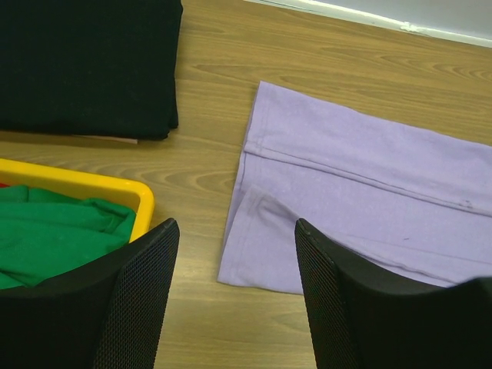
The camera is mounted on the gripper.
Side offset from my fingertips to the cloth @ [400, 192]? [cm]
right: 20.3

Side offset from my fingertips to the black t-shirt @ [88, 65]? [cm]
left: 17.3

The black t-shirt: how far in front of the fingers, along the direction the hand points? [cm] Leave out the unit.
23.9

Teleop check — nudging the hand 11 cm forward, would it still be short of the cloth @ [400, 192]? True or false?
true

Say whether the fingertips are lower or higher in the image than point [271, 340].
higher

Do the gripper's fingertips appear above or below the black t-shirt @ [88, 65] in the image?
below

